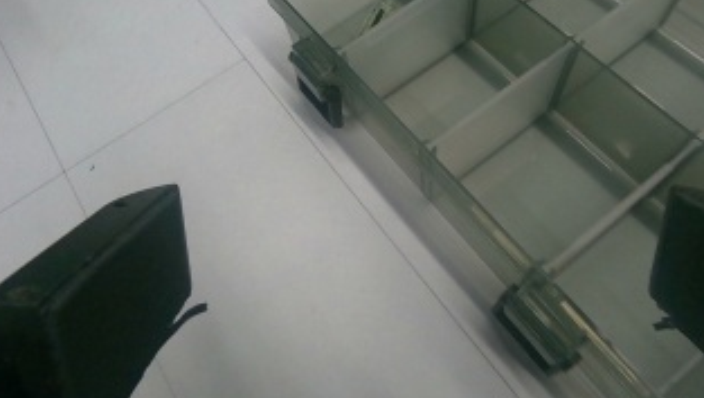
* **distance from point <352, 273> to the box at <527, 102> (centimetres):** 8.7
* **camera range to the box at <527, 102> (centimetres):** 16.7
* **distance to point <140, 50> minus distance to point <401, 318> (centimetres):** 6.5
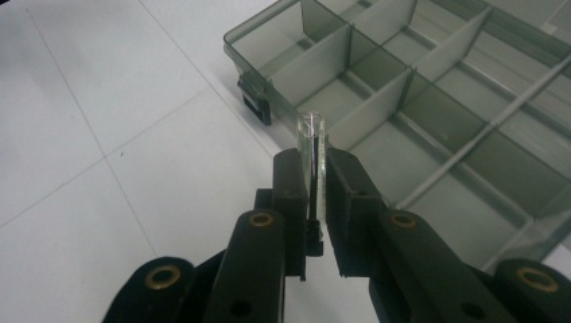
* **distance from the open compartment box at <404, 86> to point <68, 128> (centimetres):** 24.3
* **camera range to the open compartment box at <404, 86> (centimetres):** 16.5
